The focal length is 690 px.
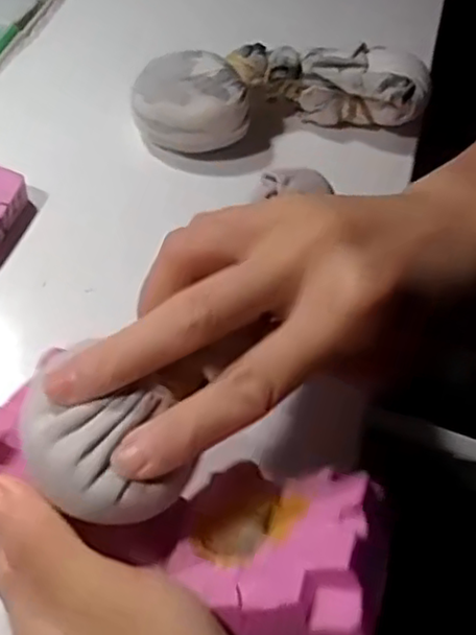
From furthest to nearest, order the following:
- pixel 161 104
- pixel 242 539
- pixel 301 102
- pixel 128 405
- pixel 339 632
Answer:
1. pixel 301 102
2. pixel 161 104
3. pixel 242 539
4. pixel 128 405
5. pixel 339 632

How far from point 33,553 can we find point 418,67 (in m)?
0.322

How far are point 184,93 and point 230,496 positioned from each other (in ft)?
0.696

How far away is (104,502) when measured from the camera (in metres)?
0.201

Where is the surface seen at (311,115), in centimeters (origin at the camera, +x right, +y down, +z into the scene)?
(4.4, -11.9, 39.9)

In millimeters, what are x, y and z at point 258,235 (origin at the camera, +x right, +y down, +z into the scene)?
(6, -26, 219)

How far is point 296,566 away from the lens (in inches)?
7.77

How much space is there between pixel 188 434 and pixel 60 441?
3.8cm

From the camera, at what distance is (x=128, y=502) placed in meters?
0.202

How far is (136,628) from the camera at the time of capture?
0.188 m

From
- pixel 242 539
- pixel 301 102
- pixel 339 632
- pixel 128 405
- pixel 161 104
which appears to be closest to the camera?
pixel 339 632

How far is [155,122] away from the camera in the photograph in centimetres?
35.7

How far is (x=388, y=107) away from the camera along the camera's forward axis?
1.255 ft

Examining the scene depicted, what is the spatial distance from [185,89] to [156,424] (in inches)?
8.36

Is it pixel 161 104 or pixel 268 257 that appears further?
pixel 161 104

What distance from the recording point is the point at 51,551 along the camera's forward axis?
7.74 inches

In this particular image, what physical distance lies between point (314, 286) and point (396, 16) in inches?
20.04

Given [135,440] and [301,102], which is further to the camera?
[301,102]

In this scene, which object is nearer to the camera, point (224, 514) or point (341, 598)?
point (341, 598)

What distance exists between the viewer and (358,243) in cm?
20.4

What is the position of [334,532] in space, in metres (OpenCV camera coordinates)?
(0.026, 0.057, 0.199)

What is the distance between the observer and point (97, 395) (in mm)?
205

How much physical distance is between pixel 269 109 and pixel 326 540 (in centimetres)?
27.2
